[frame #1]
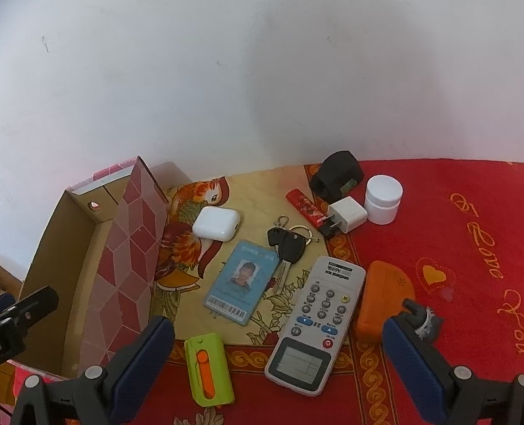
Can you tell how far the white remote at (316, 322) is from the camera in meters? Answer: 0.212 metres
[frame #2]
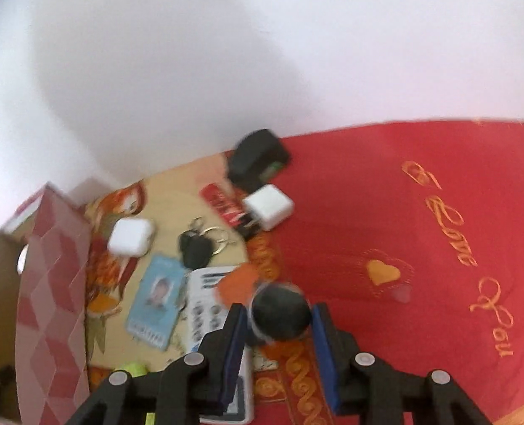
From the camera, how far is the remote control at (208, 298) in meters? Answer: 0.209 metres
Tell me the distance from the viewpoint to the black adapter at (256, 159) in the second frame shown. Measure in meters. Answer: 0.258 metres
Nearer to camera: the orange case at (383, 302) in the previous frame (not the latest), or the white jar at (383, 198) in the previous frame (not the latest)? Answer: The orange case
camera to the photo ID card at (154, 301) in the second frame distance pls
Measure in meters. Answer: 0.223 metres
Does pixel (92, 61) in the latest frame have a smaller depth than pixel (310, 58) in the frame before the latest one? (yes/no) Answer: Yes
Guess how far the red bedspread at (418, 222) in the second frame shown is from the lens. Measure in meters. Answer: 0.218 metres
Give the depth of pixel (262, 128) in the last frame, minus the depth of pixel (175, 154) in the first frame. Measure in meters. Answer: -0.088 metres
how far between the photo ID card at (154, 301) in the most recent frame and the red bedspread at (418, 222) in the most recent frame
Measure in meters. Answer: 0.270 metres
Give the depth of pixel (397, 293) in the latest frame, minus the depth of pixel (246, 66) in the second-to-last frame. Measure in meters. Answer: -0.094 metres
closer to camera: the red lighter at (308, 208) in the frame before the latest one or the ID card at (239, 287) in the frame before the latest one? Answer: The ID card
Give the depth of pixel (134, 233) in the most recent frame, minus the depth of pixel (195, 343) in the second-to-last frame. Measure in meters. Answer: 0.036 metres
